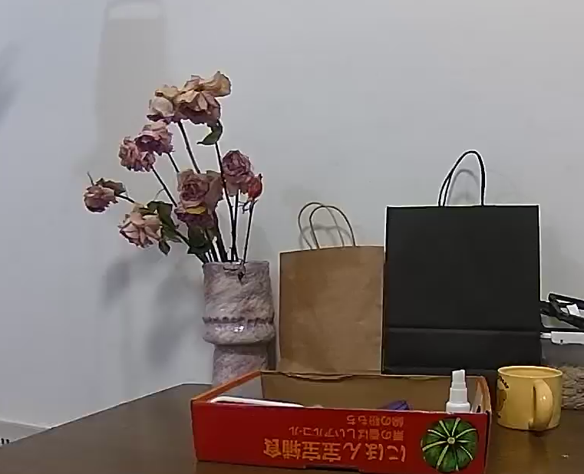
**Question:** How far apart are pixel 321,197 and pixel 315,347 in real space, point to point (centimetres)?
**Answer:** 28.4

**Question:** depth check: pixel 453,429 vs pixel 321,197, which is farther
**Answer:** pixel 321,197

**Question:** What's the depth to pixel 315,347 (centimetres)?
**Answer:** 99.5

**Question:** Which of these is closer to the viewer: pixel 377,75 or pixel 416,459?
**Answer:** pixel 416,459

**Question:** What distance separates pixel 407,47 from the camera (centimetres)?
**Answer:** 104.5

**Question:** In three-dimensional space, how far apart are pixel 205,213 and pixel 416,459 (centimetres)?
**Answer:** 56.4

